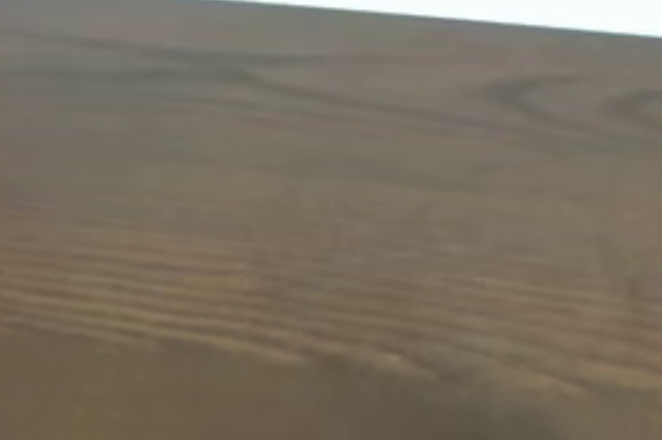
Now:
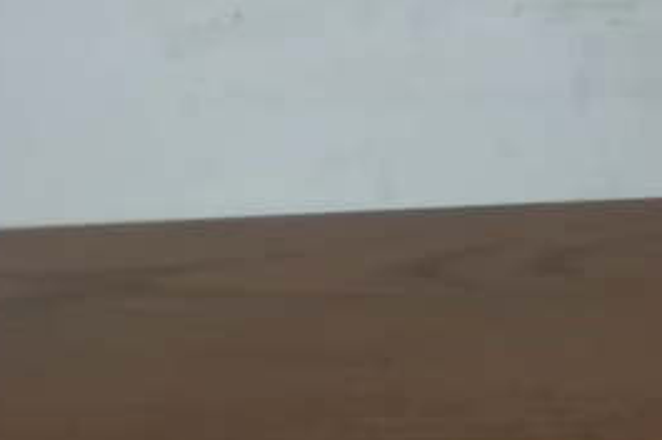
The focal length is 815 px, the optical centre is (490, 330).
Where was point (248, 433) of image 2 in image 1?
[340, 244]
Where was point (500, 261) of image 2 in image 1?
[579, 96]
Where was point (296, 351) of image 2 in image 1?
[383, 167]
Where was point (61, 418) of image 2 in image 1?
[177, 206]
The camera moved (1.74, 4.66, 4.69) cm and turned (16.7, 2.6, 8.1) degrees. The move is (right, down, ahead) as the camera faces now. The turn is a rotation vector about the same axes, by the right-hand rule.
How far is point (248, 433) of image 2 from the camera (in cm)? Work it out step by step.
In image 1: (340, 244)
Lens distortion: small
Without the rotation = (340, 244) rotated by (-16.7, -2.6, -8.1) degrees = (305, 509)
Shift in y = 509 - 433 = 76 px
Pixels from centre = 509 - 330 = 179 px
Depth = (focal length × move down - pixels from centre × move ahead) / shift = (815 × 4.66 - 179 × 4.69) / 76 = (3797.9 - 839.51) / 76 = 2958.39 / 76 = 38.9 cm
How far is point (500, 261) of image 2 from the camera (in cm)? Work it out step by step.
In image 1: (579, 96)
Lens distortion: small
Without the rotation = (579, 96) rotated by (-16.7, -2.6, -8.1) degrees = (523, 332)
Shift in y = 332 - 261 = 71 px
Pixels from centre = 332 - 330 = 2 px
Depth = (focal length × move down - pixels from centre × move ahead) / shift = (815 × 4.66 - 2 × 4.69) / 71 = (3797.9 - 9.38) / 71 = 3788.52 / 71 = 53.4 cm
